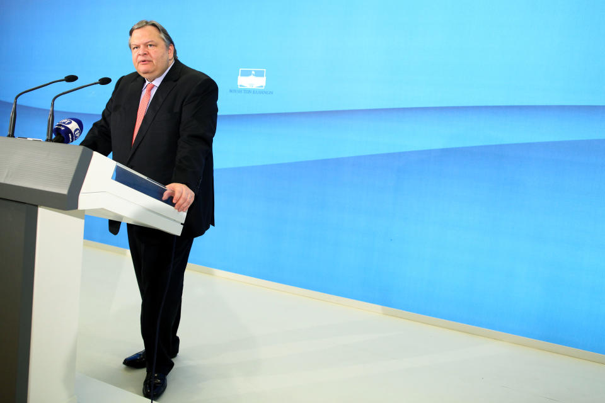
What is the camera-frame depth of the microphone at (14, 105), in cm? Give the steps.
Edge pixels: (6, 135), (74, 74)
True size across the line of sight ≈ 24.6 cm
Size in pixels = √((74 - 6)² + (135 - 74)²) = 91 px
Focal length ≈ 490 px
Depth = focal length · true size / size in pixels = 490 · 24.6 / 91 = 132.5 cm
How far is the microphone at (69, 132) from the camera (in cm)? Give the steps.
Edge pixels: (52, 130), (82, 130)
True size across the line of sight ≈ 7.8 cm
Size in pixels = 82 - 52 = 30 px
Depth = focal length · true size / size in pixels = 490 · 7.8 / 30 = 127.4 cm
